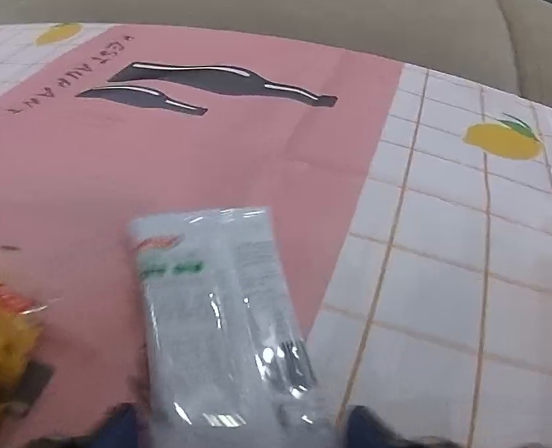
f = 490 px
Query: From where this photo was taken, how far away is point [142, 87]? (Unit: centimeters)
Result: 34.2
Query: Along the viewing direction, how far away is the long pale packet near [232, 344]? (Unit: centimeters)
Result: 16.9
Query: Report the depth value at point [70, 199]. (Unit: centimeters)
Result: 24.0
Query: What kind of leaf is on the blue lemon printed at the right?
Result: The lemon printed at the right is yellow, not blue, and its leaf is green.
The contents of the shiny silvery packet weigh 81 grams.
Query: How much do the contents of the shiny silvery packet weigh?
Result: The contents of the packet weigh 81 grams.
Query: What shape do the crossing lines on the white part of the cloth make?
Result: The crossing lines make a grid of four-sided boxes.
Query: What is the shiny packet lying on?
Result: It is lying on a printed surface with a pink area and a white area.
